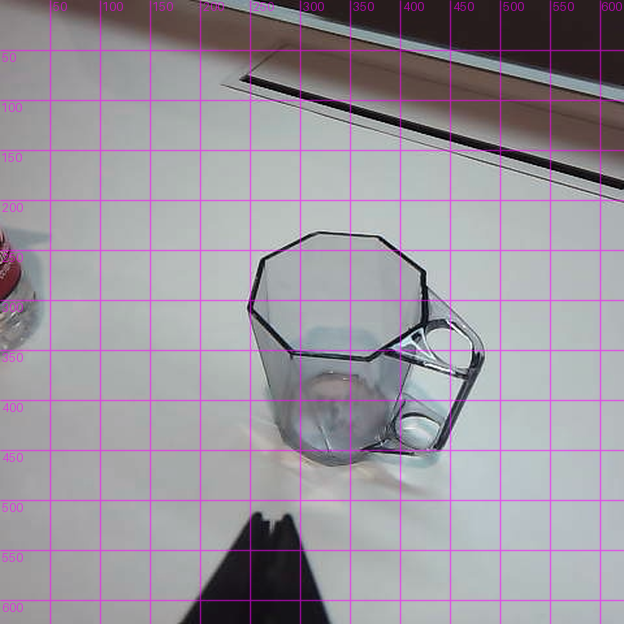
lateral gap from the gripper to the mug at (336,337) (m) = right: 0.008
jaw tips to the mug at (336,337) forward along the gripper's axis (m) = 0.206
